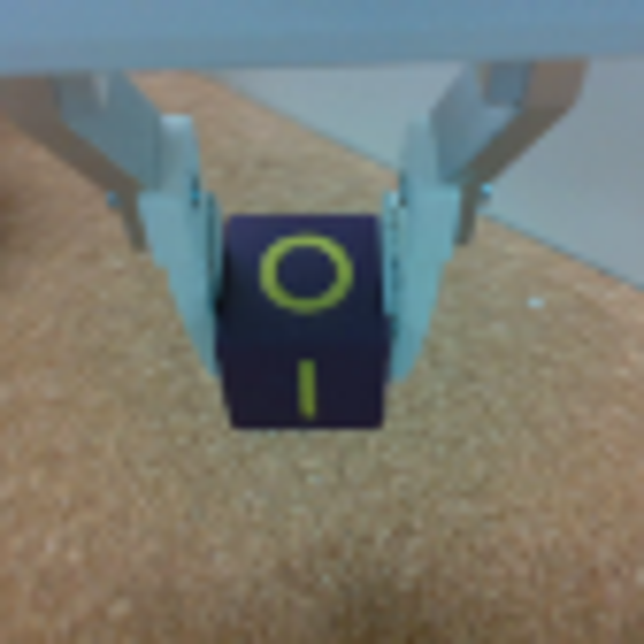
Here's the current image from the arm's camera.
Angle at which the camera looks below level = 49°
